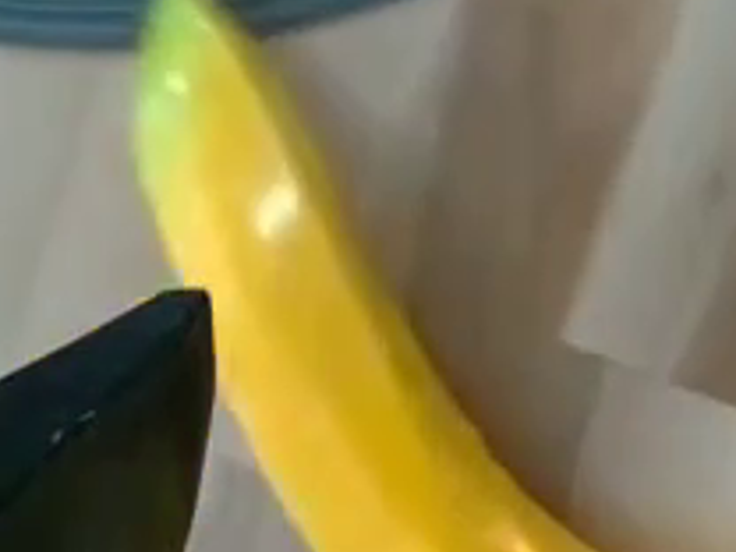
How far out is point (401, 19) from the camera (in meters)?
0.23

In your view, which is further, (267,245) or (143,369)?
(267,245)

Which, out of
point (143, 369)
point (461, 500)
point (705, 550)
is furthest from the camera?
point (705, 550)

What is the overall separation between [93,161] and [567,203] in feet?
0.33

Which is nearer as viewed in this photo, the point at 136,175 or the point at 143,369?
the point at 143,369

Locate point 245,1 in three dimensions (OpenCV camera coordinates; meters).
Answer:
(-0.025, -0.057, 0.234)

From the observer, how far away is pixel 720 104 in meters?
0.22

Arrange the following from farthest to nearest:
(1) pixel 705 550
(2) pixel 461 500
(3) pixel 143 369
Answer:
(1) pixel 705 550
(2) pixel 461 500
(3) pixel 143 369

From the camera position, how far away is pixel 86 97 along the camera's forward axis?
0.24 metres

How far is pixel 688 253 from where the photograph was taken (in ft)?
0.73

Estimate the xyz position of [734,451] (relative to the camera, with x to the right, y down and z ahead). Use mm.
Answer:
(72, 34, 226)

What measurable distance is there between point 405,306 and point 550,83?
0.05m

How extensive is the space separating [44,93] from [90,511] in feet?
0.59

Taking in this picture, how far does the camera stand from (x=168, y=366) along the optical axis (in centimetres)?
9.2

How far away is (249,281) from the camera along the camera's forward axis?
210mm

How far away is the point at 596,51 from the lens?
0.22 metres

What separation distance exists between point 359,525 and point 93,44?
0.11m

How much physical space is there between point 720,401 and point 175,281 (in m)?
0.11

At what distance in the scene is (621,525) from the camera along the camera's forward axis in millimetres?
232

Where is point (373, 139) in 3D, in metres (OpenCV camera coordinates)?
(0.001, -0.028, 0.233)

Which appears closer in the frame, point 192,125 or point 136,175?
point 192,125

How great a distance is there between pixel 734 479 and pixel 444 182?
82mm

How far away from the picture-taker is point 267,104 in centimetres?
21.0
